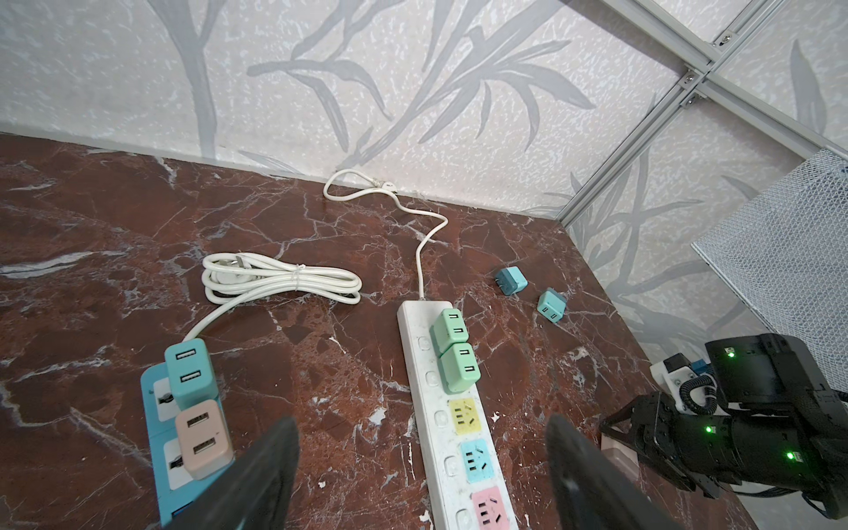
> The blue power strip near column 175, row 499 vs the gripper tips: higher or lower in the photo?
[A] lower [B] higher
A
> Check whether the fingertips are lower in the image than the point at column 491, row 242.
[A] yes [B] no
A
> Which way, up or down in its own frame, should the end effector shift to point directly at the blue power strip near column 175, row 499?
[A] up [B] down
B
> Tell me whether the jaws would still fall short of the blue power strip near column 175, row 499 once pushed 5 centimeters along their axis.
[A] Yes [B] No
A
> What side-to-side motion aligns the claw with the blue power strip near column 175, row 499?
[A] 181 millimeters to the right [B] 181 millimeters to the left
B
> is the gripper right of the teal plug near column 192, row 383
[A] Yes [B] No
A
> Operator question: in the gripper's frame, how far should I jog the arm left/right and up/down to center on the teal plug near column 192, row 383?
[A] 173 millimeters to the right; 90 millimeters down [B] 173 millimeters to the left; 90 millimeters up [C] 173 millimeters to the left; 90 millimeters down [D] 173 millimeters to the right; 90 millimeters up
C
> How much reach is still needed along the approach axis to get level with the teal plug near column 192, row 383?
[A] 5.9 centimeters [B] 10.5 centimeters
B
